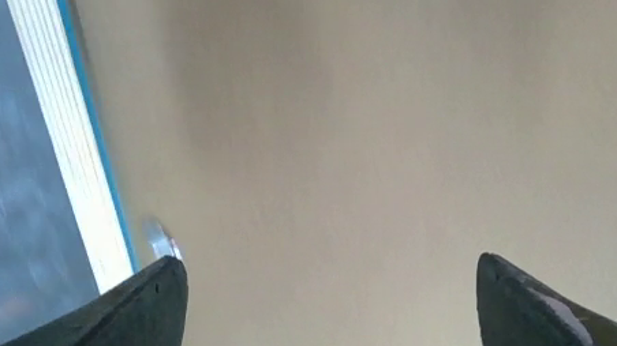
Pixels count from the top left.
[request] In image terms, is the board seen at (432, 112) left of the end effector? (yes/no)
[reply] no
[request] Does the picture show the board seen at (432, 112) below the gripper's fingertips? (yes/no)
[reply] no
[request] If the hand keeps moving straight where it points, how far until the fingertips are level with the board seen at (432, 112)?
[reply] approximately 9.4 cm
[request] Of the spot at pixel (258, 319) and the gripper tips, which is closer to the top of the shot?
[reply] the gripper tips
